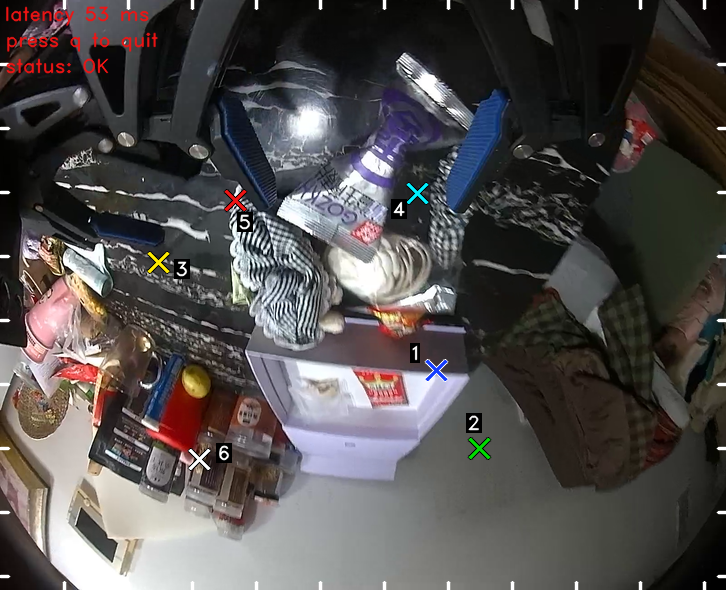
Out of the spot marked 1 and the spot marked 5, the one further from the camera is the spot marked 1.
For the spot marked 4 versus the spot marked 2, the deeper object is the spot marked 2.
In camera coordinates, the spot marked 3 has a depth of 26.1cm.
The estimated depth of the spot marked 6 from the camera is 36.1cm.
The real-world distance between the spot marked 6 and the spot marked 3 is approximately 36.0cm.
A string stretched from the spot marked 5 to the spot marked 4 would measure 13.7cm.
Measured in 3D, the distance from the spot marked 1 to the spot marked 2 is 62.0cm.
